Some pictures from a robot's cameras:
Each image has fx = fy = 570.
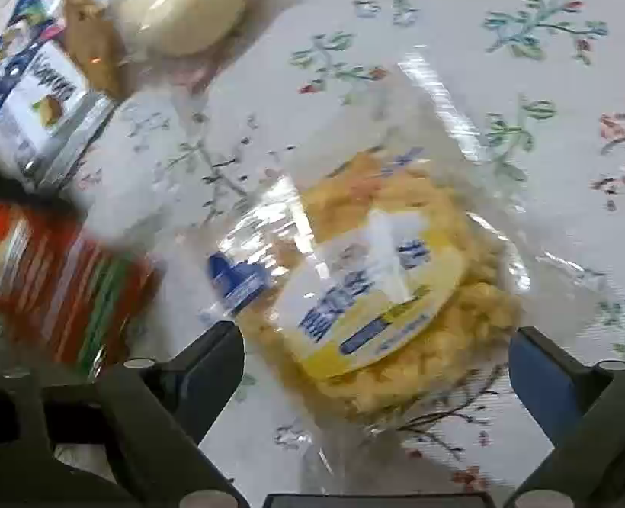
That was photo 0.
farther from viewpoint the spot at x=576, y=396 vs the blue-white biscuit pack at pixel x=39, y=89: The blue-white biscuit pack at pixel x=39, y=89.
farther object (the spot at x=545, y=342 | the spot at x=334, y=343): The spot at x=334, y=343.
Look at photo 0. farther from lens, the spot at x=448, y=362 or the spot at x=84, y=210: The spot at x=84, y=210.
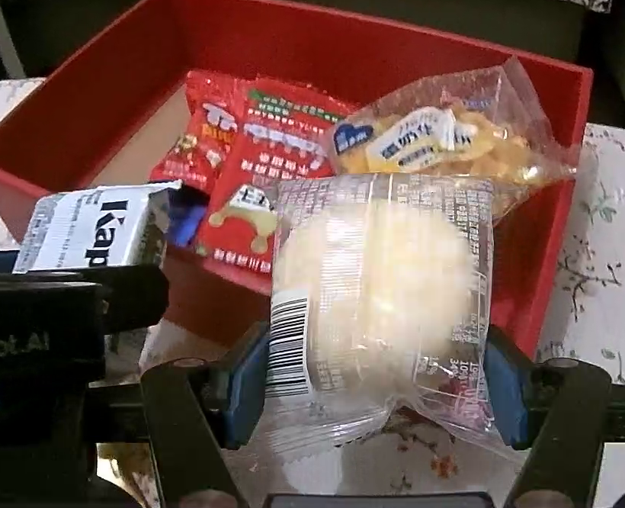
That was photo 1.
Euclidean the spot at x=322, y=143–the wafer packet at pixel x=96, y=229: 15.3cm.
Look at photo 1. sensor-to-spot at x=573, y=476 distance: 6.1cm.
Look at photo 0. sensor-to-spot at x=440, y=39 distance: 20.7cm.
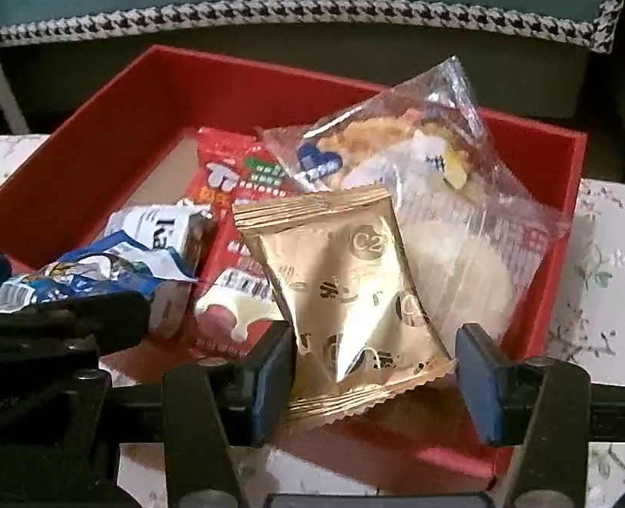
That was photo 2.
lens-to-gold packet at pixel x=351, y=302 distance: 15.2cm.
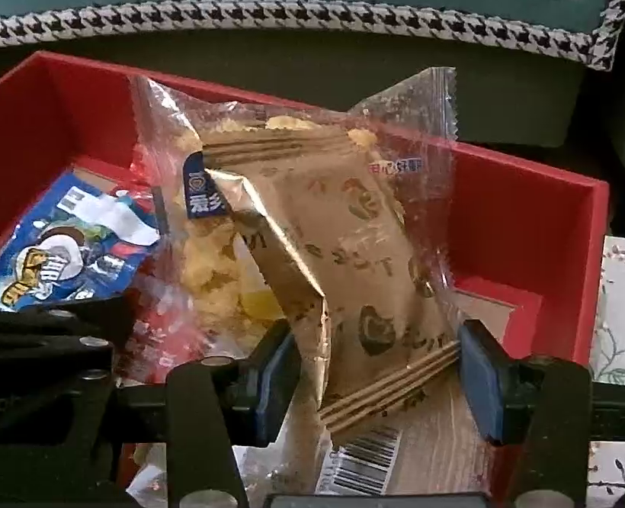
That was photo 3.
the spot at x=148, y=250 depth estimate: 20.9cm.
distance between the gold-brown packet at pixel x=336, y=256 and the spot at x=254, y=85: 36.8cm.
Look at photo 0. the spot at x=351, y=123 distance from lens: 21.3cm.
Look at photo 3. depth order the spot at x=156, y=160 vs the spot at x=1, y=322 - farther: The spot at x=156, y=160.
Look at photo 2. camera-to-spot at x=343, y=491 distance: 23.7cm.
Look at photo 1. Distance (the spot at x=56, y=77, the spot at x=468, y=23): 41.5cm.
